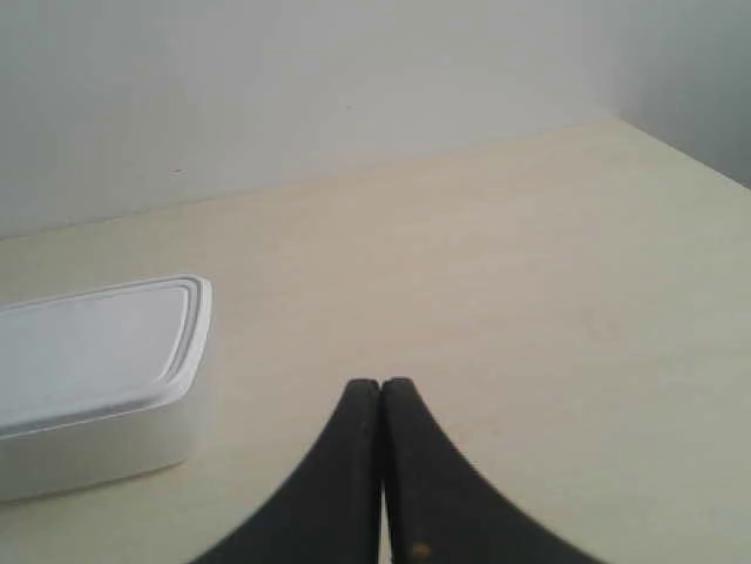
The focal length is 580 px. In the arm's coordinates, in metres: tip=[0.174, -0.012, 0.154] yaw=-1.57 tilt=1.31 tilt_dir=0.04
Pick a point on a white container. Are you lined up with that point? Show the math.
White container: pixel (94, 363)
Spot straight below the gripper: below the image
Gap right in the image ≈ -0.185 m
Gap up in the image ≈ 0.170 m
Image right, in the arm's axes = (cos(yaw), sin(yaw)) = (cos(-1.57), sin(-1.57)) = (0.001, -1.000)
Image up, in the arm's axes = (-sin(yaw), cos(yaw)) = (1.000, 0.001)
Move = gap right × image right + gap up × image up = -0.185 × (0.001, -1.000) + 0.170 × (1.000, 0.001) = (0.170, 0.185) m
Target = tip + move = (0.174, -0.012) + (0.170, 0.185) = (0.344, 0.173) m
Distance to move = √(0.170² + 0.185²) = 0.251 m
Lined up (within 0.02 m)? 0.251 ≥ 0.02, so no
